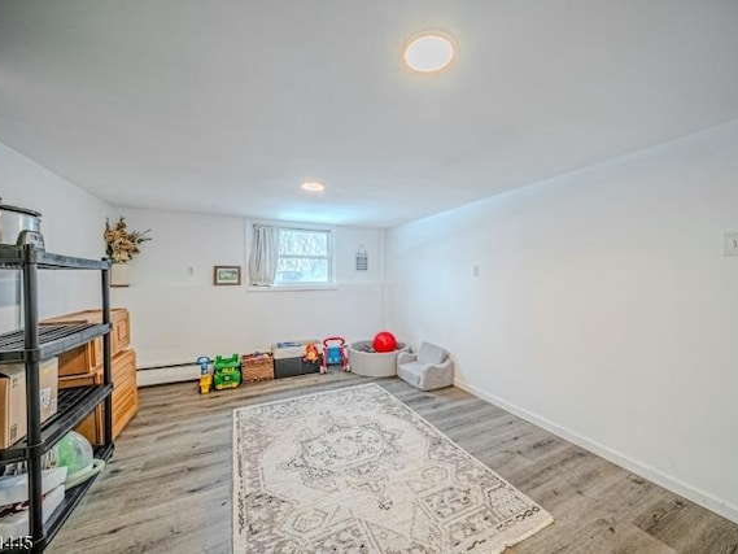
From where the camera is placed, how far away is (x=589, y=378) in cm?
236

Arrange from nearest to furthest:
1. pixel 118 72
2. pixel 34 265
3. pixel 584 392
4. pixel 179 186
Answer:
pixel 118 72, pixel 34 265, pixel 584 392, pixel 179 186

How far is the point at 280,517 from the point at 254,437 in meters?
0.98

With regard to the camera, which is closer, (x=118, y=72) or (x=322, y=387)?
(x=118, y=72)

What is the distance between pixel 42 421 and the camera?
1.67m

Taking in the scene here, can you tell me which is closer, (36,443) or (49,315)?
(36,443)

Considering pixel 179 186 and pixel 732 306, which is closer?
pixel 732 306

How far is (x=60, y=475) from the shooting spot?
70.7 inches

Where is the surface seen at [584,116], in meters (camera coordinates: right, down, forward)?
(1.16, -0.86, 1.58)

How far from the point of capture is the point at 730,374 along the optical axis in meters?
1.67

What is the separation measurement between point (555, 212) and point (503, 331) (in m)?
1.27

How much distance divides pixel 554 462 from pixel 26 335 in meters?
3.27

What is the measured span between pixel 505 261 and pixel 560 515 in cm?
208

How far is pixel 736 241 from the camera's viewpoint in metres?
1.64

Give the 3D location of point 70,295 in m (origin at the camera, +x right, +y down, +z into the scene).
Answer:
(-2.65, 0.16, 2.77)

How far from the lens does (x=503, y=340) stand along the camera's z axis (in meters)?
3.11

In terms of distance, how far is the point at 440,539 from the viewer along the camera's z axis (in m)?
1.57

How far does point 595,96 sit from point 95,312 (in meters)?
3.83

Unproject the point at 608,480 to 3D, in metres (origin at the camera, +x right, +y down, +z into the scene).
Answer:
(1.63, 1.38, 2.00)

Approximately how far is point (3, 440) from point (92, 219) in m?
2.59

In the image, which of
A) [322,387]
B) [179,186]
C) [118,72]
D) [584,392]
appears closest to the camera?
[118,72]

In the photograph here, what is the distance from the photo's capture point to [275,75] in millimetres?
1293

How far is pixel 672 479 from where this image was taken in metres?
1.89
